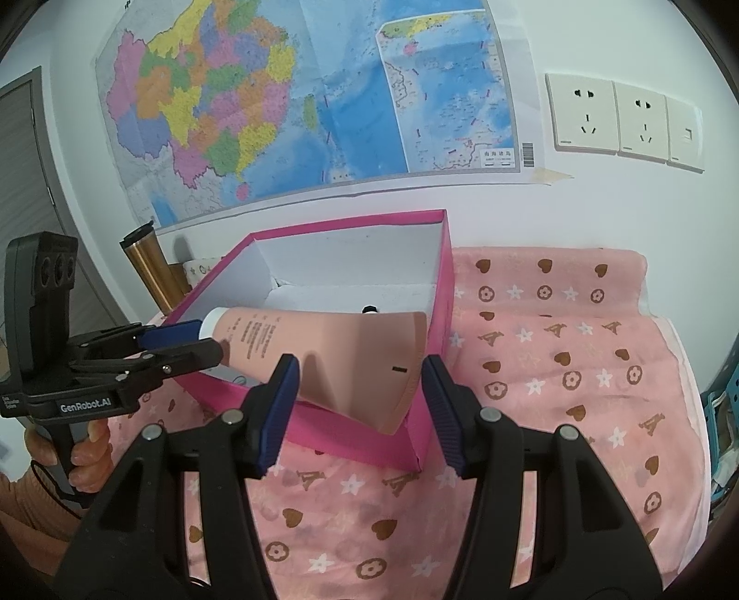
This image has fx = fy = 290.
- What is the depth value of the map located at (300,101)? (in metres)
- ~0.294 metres
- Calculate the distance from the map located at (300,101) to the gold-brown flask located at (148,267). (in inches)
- ~16.8 inches
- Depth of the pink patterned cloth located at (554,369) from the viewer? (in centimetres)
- ~21.7 centimetres
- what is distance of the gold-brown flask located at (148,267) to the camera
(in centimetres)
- ~45.2 centimetres
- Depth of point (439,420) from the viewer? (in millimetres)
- ~85 millimetres
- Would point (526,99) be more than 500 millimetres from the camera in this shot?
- no
